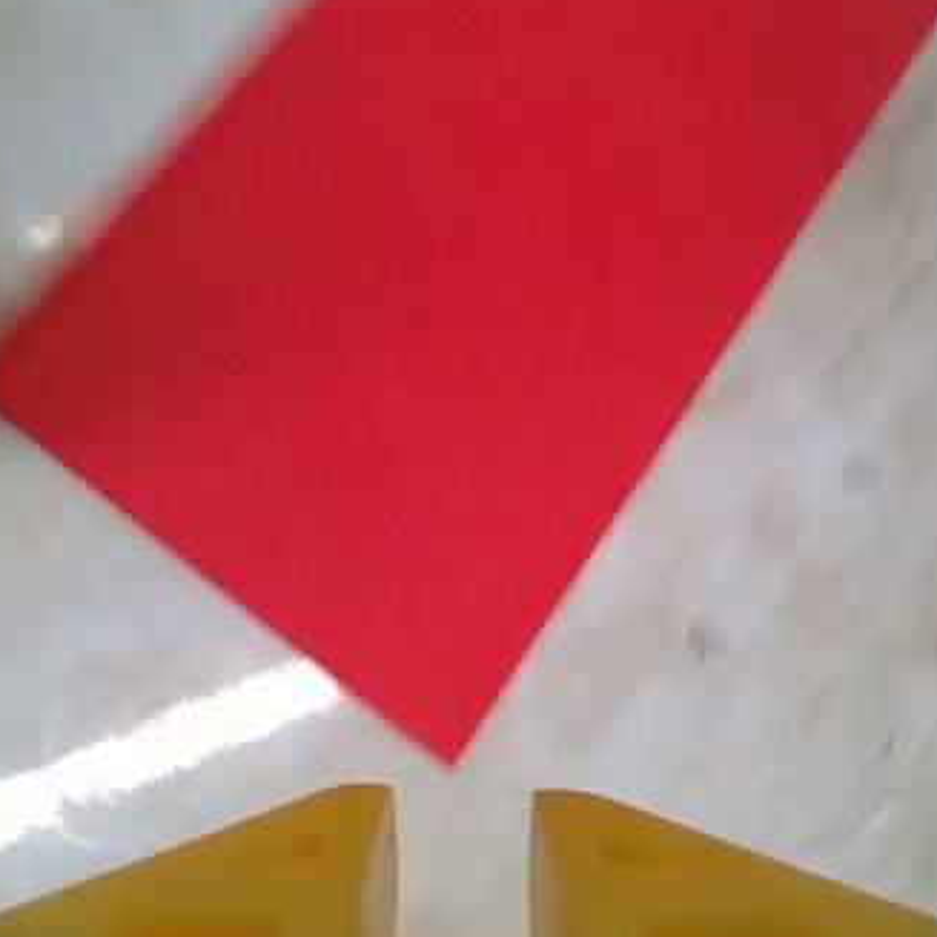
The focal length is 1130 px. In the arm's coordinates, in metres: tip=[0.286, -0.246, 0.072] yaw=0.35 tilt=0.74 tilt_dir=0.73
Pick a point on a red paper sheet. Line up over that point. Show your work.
Red paper sheet: at (376, 351)
Where the gripper would land: (136, 624)
Offset right in the picture ~ 0.037 m
Offset up in the picture ~ 0.032 m
Picture right, in the arm's axes = (cos(yaw), sin(yaw)) = (cos(0.35), sin(0.35)) = (0.939, 0.343)
Picture up, in the arm's axes = (-sin(yaw), cos(yaw)) = (-0.343, 0.939)
Move = offset right * picture right + offset up * picture up = 0.037 * (0.939, 0.343) + 0.032 * (-0.343, 0.939) = (0.024, 0.043) m
Goal = tip + move = (0.286, -0.246) + (0.024, 0.043) = (0.310, -0.203) m
Distance to move = sqrt(0.024**2 + 0.043**2) = 0.049 m
Lined up to begin with (within 0.02 m)? 0.049 >= 0.02, so no
